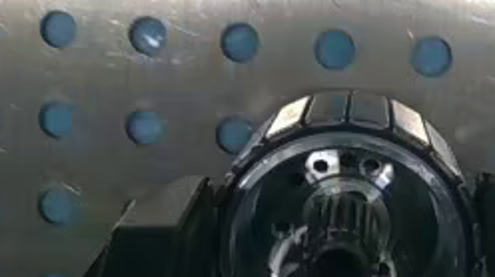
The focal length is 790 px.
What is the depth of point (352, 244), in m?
0.10
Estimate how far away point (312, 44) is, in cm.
13.4
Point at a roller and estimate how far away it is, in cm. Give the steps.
Pixel: (334, 226)
Endpoints: (223, 217), (478, 250)
Span in the image = √((478 − 223)² + (250 − 217)²) = 257 px
True span ≈ 3.2 cm
Distance = focal length × true span / span in the image = 790 × 3.2 / 257 = 9.8 cm
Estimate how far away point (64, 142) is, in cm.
14.2
